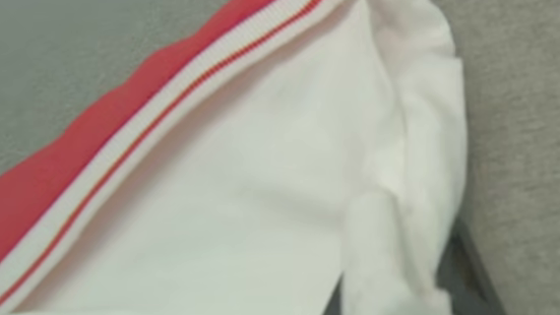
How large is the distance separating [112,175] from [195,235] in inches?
1.50

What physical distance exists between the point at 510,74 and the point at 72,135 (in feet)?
0.486

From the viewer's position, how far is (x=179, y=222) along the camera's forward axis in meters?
0.140

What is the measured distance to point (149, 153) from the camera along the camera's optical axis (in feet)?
0.522

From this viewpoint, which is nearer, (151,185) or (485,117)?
(485,117)

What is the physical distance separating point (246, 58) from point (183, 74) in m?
0.023

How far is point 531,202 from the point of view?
0.297ft

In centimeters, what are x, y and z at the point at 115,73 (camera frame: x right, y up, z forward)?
(-6.1, 3.2, 22.1)

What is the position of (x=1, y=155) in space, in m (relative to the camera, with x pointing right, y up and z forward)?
(-0.103, 0.000, 0.223)

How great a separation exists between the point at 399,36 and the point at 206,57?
0.205 feet

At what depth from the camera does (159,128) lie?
6.26 inches

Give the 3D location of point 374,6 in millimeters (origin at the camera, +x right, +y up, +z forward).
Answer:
(27, 43, 144)

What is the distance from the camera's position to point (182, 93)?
16.3 cm

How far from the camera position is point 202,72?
164mm

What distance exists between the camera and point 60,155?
190mm

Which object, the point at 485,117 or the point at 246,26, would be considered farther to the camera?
the point at 246,26

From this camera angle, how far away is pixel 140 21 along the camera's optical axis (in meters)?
0.243

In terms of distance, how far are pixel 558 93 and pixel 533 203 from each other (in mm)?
30

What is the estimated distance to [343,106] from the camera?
130 millimetres
